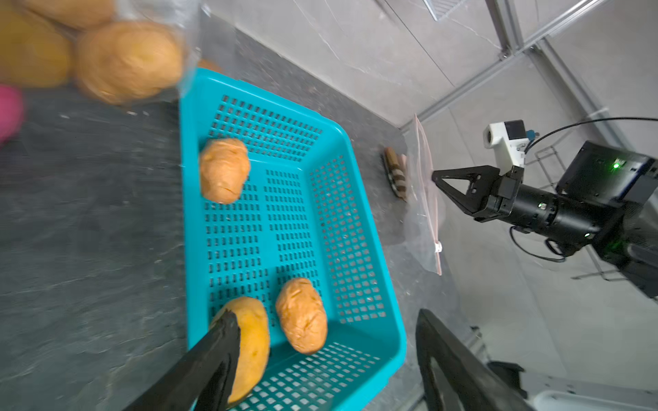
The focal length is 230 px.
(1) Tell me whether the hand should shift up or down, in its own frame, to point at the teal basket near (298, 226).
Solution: down
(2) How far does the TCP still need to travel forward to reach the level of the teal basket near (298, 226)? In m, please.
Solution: about 0.267 m
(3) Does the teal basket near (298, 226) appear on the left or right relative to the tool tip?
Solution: left
